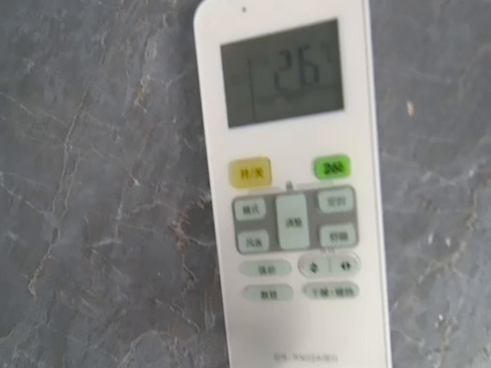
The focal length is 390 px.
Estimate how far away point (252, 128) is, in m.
0.130
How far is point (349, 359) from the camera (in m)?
0.131
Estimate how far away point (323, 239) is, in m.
0.127
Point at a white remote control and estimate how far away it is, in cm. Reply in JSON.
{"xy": [283, 32], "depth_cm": 12.4}
